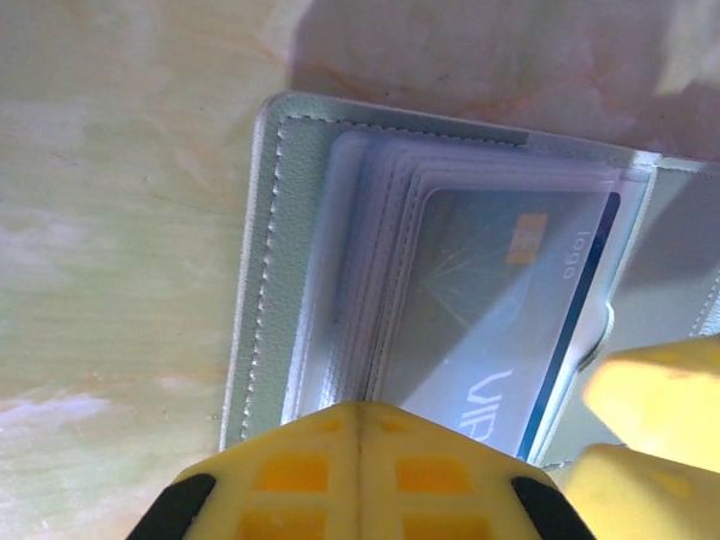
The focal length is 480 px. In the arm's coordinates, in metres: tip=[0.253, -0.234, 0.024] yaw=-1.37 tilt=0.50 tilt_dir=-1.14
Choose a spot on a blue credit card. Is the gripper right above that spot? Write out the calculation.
Blue credit card: at (504, 267)
Going straight down, the gripper lands at: (360, 398)
Offset right in the picture ~ 0.030 m
Offset up in the picture ~ 0.025 m
Picture right, in the arm's axes = (cos(yaw), sin(yaw)) = (cos(-1.37), sin(-1.37)) = (0.199, -0.980)
Picture up, in the arm's axes = (-sin(yaw), cos(yaw)) = (0.980, 0.199)
Move = offset right * picture right + offset up * picture up = 0.030 * (0.199, -0.980) + 0.025 * (0.980, 0.199) = (0.030, -0.024) m
Goal = tip + move = (0.253, -0.234) + (0.030, -0.024) = (0.283, -0.258) m
Length of the move = sqrt(0.030**2 + (-0.024)**2) = 0.038 m
Lined up (within 0.02 m)? 0.038 >= 0.02, so no
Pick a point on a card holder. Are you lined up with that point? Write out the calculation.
Card holder: at (359, 307)
Going straight down, the gripper lands at: (360, 398)
Offset right in the picture ~ -0.002 m
Offset up in the picture ~ 0.022 m
Picture right, in the arm's axes = (cos(yaw), sin(yaw)) = (cos(-1.37), sin(-1.37)) = (0.199, -0.980)
Picture up, in the arm's axes = (-sin(yaw), cos(yaw)) = (0.980, 0.199)
Move = offset right * picture right + offset up * picture up = -0.002 * (0.199, -0.980) + 0.022 * (0.980, 0.199) = (0.021, 0.006) m
Goal = tip + move = (0.253, -0.234) + (0.021, 0.006) = (0.274, -0.228) m
Length of the move = sqrt(0.021**2 + 0.006**2) = 0.022 m
Lined up (within 0.02 m)? 0.022 >= 0.02, so no
